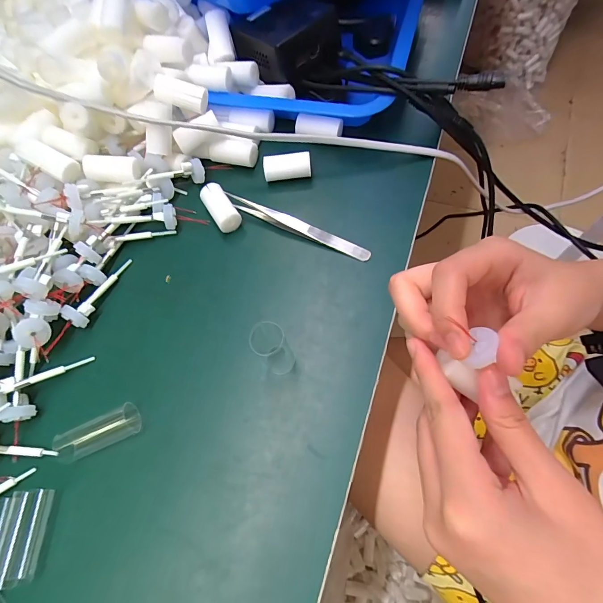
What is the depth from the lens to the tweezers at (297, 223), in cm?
28.7
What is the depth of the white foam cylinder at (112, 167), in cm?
29.8
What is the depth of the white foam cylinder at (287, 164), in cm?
30.8
